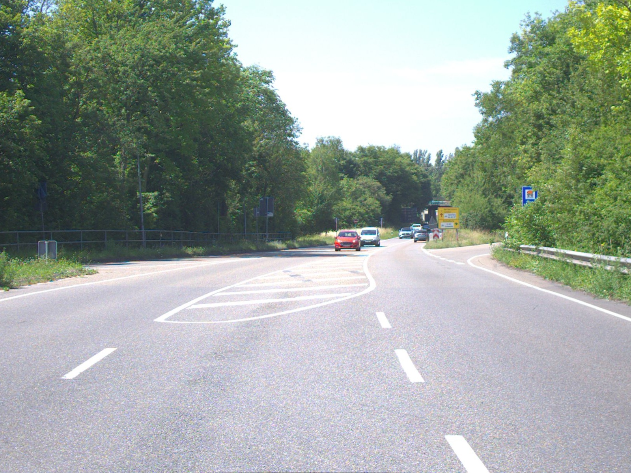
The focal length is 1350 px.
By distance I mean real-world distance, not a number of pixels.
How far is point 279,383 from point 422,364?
6.99 feet

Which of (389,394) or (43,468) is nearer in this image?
(43,468)

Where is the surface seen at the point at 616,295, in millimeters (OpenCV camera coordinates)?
(5527, 1072, 24836)

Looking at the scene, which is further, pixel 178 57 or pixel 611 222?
pixel 178 57

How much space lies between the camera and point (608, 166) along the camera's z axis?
130ft

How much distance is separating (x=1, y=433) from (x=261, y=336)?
7808 mm

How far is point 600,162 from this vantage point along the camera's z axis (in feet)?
130

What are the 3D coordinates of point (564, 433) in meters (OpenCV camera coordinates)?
(1.72, 1.36, 9.39)

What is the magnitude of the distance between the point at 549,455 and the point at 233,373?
16.0ft

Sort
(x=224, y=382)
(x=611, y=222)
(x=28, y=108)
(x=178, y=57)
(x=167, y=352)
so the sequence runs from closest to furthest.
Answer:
(x=224, y=382), (x=167, y=352), (x=611, y=222), (x=28, y=108), (x=178, y=57)

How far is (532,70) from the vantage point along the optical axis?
57.7 m

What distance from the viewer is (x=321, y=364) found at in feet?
44.9

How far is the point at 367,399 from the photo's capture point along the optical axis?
11210 mm

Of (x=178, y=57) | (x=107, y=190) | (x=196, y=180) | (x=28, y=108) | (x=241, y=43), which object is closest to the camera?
(x=28, y=108)

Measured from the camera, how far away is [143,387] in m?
11.7

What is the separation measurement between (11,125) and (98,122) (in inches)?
410

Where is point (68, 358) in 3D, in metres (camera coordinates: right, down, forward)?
(-2.57, 1.26, 14.03)

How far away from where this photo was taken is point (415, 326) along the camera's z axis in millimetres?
18598

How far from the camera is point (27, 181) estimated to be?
179 feet

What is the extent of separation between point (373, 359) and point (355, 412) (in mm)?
3798

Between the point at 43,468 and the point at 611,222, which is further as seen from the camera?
the point at 611,222

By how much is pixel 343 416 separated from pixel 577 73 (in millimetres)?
45766

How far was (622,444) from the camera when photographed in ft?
29.3
